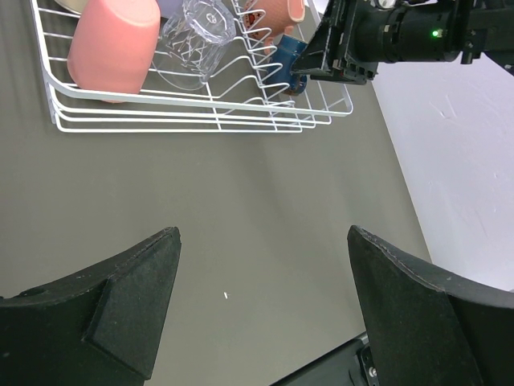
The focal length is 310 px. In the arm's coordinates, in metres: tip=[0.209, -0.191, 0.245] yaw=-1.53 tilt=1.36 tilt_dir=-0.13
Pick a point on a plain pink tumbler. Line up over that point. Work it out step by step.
Plain pink tumbler: pixel (116, 32)
Where the gripper would land: (127, 287)
Offset right in the image ≈ -0.076 m
Offset up in the image ≈ 0.187 m
Image right, in the arm's axes = (cos(yaw), sin(yaw)) = (cos(-1.53), sin(-1.53)) = (0.041, -0.999)
Image up, in the arm's axes = (-sin(yaw), cos(yaw)) = (0.999, 0.041)
Move = offset right · image right + offset up · image up = -0.076 · (0.041, -0.999) + 0.187 · (0.999, 0.041) = (0.184, 0.084) m
Goal = tip + move = (0.209, -0.191) + (0.184, 0.084) = (0.393, -0.107) m
Length of the move = √(0.184² + 0.084²) = 0.202 m
Lined up already (within 0.02 m)? 0.202 ≥ 0.02, so no
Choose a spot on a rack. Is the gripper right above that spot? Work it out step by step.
Rack: pixel (246, 104)
Where the gripper would land: (127, 287)
Offset right in the image ≈ 0.100 m
Offset up in the image ≈ 0.245 m
Image right, in the arm's axes = (cos(yaw), sin(yaw)) = (cos(-1.53), sin(-1.53)) = (0.041, -0.999)
Image up, in the arm's axes = (-sin(yaw), cos(yaw)) = (0.999, 0.041)
Move = offset right · image right + offset up · image up = 0.100 · (0.041, -0.999) + 0.245 · (0.999, 0.041) = (0.249, -0.090) m
Goal = tip + move = (0.209, -0.191) + (0.249, -0.090) = (0.458, -0.281) m
Length of the move = √(0.249² + (-0.090)²) = 0.265 m
Lined up (within 0.02 m)? 0.265 ≥ 0.02, so no
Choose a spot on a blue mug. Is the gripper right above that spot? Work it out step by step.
Blue mug: pixel (290, 47)
Where the gripper would land: (127, 287)
Offset right in the image ≈ 0.146 m
Offset up in the image ≈ 0.347 m
Image right, in the arm's axes = (cos(yaw), sin(yaw)) = (cos(-1.53), sin(-1.53)) = (0.041, -0.999)
Image up, in the arm's axes = (-sin(yaw), cos(yaw)) = (0.999, 0.041)
Move = offset right · image right + offset up · image up = 0.146 · (0.041, -0.999) + 0.347 · (0.999, 0.041) = (0.353, -0.132) m
Goal = tip + move = (0.209, -0.191) + (0.353, -0.132) = (0.562, -0.323) m
Length of the move = √(0.353² + (-0.132)²) = 0.377 m
Lined up (within 0.02 m)? 0.377 ≥ 0.02, so no
